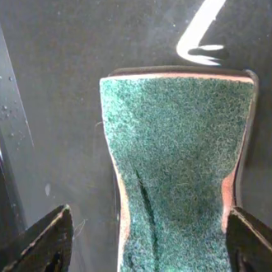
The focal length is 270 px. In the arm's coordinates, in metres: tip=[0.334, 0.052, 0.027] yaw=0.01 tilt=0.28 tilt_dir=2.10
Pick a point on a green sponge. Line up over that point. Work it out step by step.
Green sponge: pixel (175, 156)
Spot straight below the gripper: (150, 210)
Offset right in the picture: about 0.009 m
Offset up in the picture: about 0.022 m
Picture right, in the arm's axes = (cos(yaw), sin(yaw)) = (cos(0.01), sin(0.01)) = (1.000, 0.010)
Picture up, in the arm's axes = (-sin(yaw), cos(yaw)) = (-0.010, 1.000)
Move = offset right * picture right + offset up * picture up = 0.009 * (1.000, 0.010) + 0.022 * (-0.010, 1.000) = (0.009, 0.022) m
New position = tip + move = (0.334, 0.052) + (0.009, 0.022) = (0.343, 0.074) m
Length of the move = sqrt(0.009^2 + 0.022^2) = 0.024 m
Lined up to begin with (within 0.02 m)? 0.024 >= 0.02, so no
